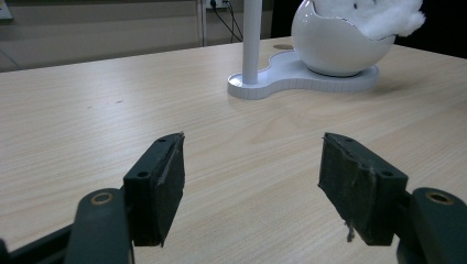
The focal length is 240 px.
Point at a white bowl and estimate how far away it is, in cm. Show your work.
Position in the image: (336, 51)
Edges: (292, 27), (375, 62)
Size in the image = √((375 − 292)² + (62 − 27)²) = 90 px
Physical size ≈ 11.7 cm
Distance from the camera = focal length × physical size / size in the image = 240 × 11.7 / 90 = 31.2 cm
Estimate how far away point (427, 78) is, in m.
0.371
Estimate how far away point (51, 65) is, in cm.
120.8
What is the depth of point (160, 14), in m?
1.360
